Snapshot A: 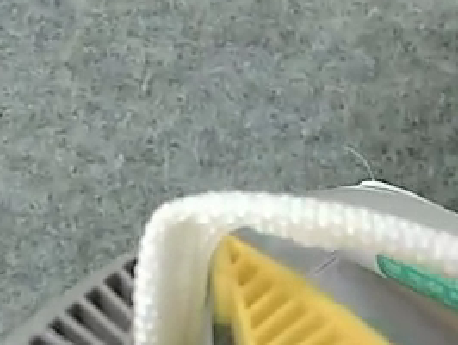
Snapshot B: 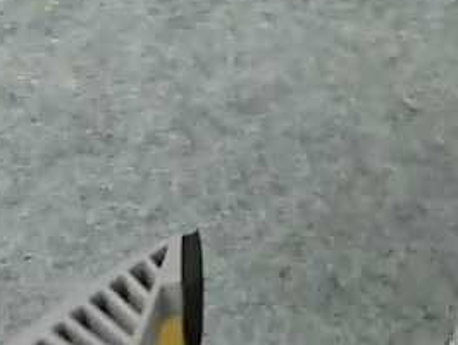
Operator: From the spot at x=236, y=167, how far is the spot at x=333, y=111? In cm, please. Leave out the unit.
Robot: 5.7
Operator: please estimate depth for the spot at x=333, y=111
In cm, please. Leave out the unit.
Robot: 37.0
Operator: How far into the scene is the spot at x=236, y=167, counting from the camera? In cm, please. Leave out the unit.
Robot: 35.0
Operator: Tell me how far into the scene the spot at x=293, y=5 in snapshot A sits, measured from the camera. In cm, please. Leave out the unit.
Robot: 31.2
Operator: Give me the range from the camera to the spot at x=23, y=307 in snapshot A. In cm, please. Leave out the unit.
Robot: 27.9
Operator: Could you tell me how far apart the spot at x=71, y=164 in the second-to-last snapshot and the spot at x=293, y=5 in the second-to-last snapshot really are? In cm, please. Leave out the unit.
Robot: 10.8
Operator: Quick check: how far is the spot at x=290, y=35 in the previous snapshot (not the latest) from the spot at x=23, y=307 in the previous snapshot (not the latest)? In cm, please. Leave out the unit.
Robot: 14.4
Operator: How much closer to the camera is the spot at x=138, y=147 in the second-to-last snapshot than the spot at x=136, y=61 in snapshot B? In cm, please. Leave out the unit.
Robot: 7.6
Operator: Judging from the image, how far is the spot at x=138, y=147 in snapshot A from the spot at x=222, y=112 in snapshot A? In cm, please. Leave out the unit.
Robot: 3.5
